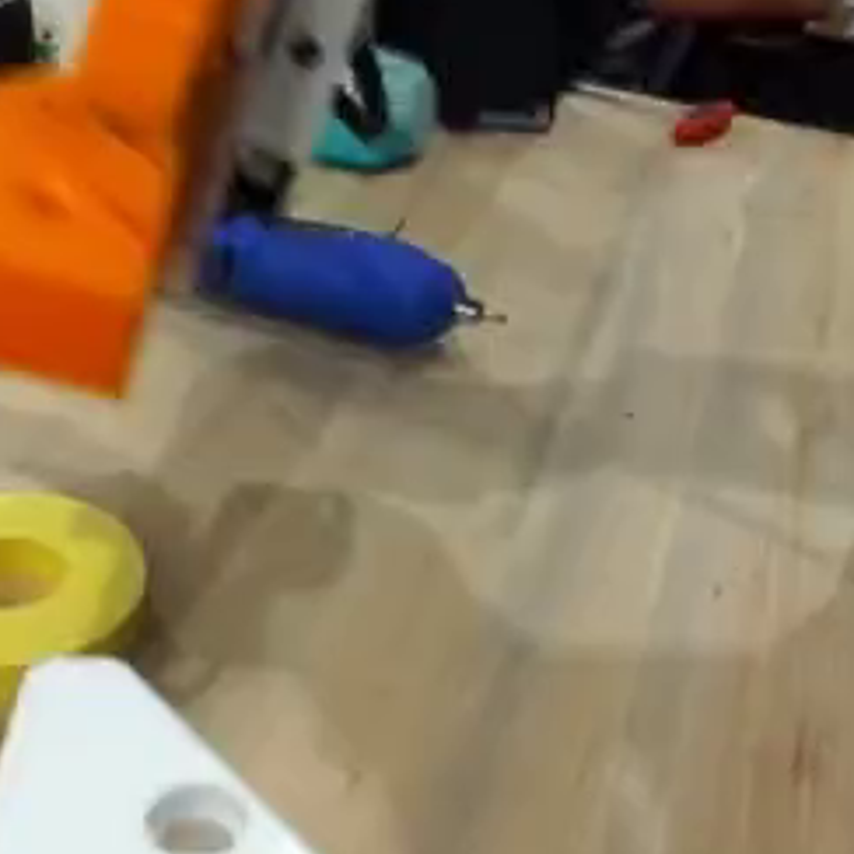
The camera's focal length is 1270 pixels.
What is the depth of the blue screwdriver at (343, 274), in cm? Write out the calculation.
Physical span ~ 4.7 cm
Edges: (328, 331), (356, 230)
Span in pixels = sqrt((356 - 328)**2 + (331 - 230)**2) = 105 px
Distance from the camera = focal length * physical span / span in pixels = 1270 * 4.7 / 105 = 56.8 cm
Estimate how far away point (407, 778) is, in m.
0.377
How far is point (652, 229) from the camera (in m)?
0.736
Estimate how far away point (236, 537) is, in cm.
46.3
